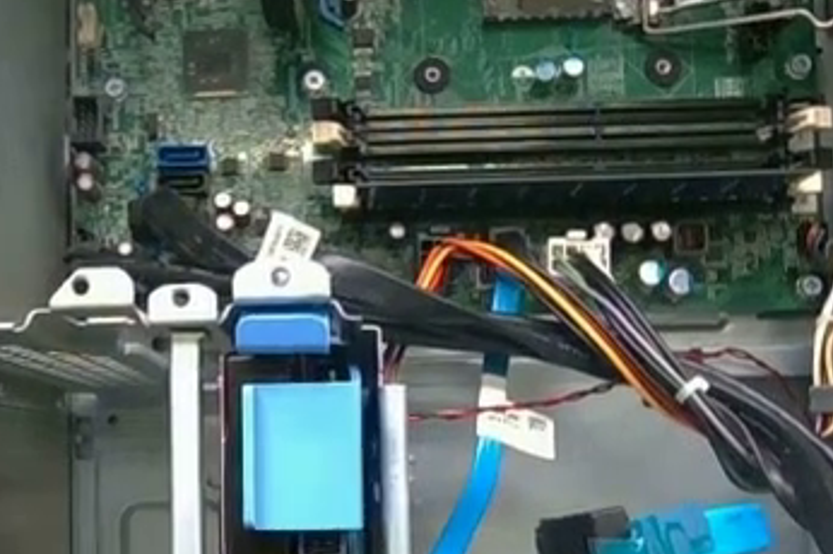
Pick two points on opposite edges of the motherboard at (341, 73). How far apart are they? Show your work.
True size ≈ 24.3 cm
Endpoints: (73, 73), (817, 73)
Apparent size = 817 − 73 = 744 px
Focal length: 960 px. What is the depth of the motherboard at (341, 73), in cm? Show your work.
Distance = focal length × true size / apparent size = 960 × 24.3 / 744 = 31.4 cm
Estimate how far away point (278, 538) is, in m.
0.173
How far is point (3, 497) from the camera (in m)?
0.257
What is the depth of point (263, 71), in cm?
31.6
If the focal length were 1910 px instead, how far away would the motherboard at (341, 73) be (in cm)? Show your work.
Distance = focal length × true size / apparent size = 1910 × 24.3 / 744 = 62.4 cm
